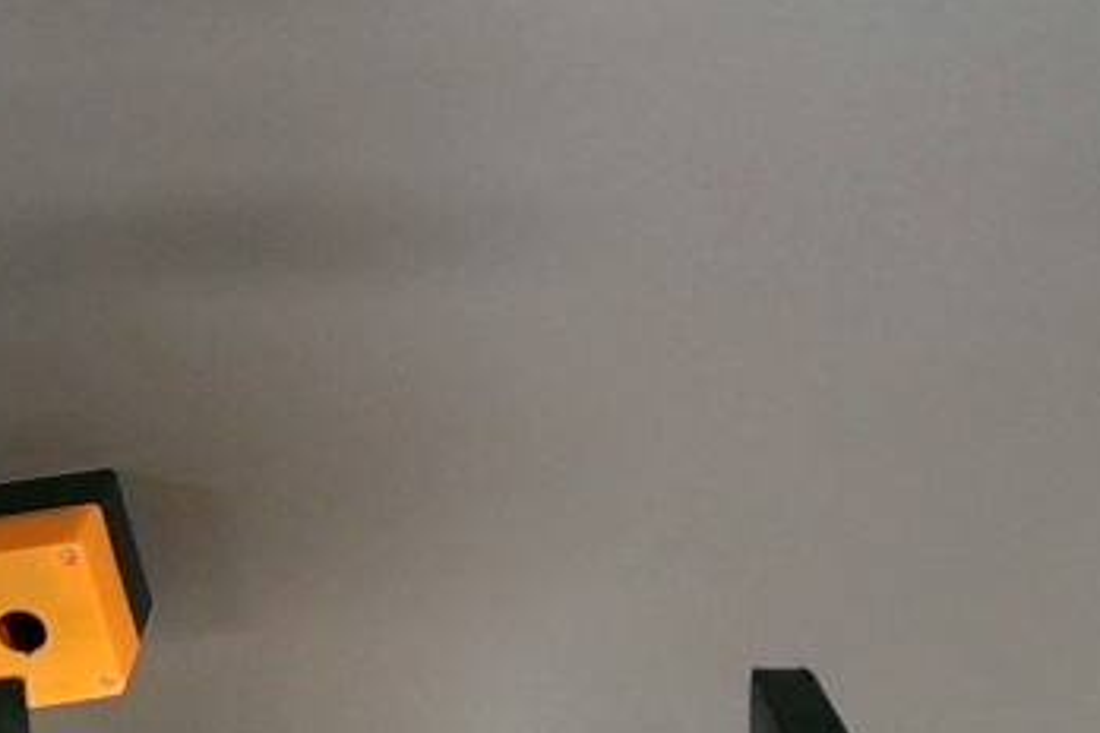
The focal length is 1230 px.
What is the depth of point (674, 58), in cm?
51.3
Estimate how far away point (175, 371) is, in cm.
55.1
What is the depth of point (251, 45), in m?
0.504
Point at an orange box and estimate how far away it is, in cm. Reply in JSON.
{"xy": [33, 586], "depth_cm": 51.2}
